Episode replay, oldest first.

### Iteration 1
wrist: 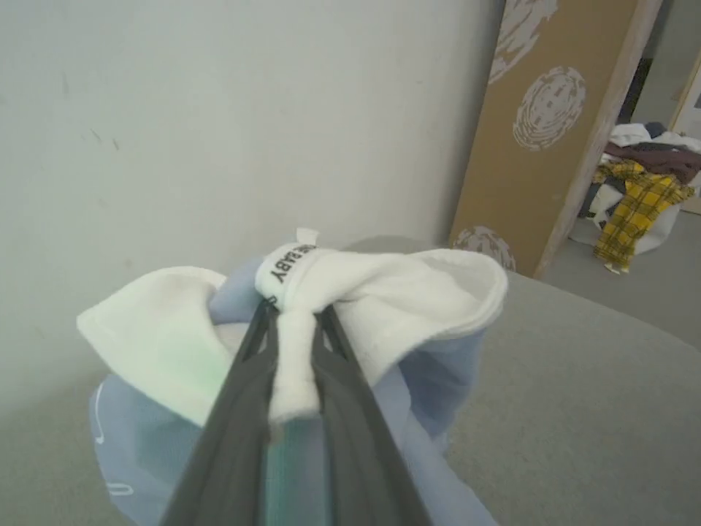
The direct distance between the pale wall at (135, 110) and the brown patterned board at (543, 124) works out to 82.1 centimetres.
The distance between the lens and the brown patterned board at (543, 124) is 84.5 centimetres.

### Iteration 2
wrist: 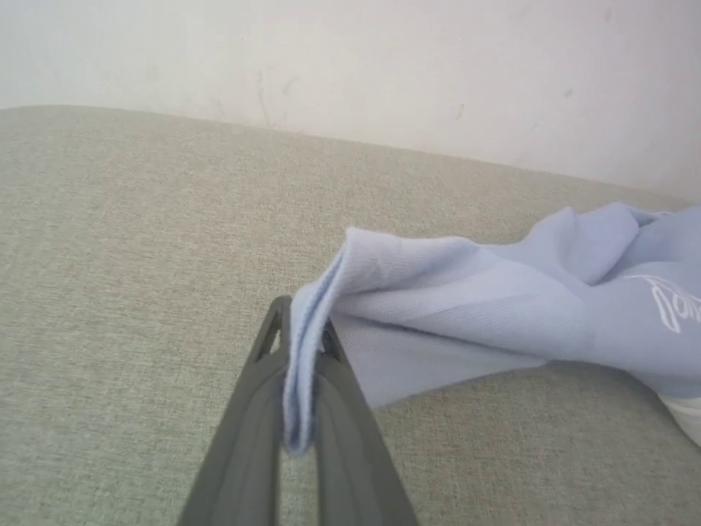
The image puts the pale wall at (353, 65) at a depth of 44.8 centimetres.
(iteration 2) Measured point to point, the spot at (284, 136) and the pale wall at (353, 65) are 18.5 centimetres apart.
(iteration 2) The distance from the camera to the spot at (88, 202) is 21.6 centimetres.
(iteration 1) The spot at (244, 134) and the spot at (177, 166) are 11.2 centimetres apart.
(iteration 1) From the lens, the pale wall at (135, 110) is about 39.1 centimetres away.
